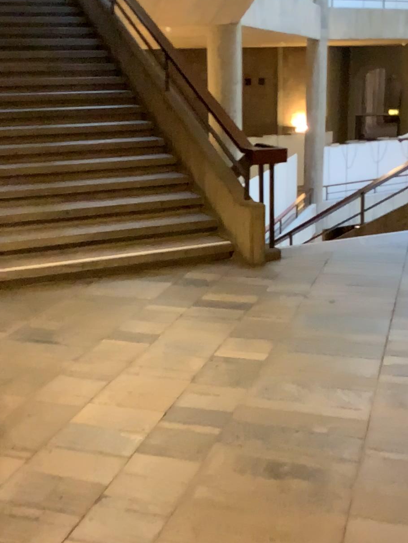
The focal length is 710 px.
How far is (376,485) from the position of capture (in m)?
2.65

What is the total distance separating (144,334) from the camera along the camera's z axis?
4.28 m

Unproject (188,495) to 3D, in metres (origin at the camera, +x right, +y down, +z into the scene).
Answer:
(-0.06, 0.83, 2.64)

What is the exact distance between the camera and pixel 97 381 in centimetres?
366

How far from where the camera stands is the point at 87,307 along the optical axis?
15.7ft

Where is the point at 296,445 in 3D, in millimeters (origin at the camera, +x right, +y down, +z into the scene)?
(384, 726, 2962)

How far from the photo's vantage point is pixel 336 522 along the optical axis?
2445 mm

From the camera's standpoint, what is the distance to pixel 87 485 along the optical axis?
2.73 m

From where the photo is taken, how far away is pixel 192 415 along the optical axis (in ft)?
10.7

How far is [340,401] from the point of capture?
3.33m

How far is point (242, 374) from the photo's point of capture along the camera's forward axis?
366 centimetres
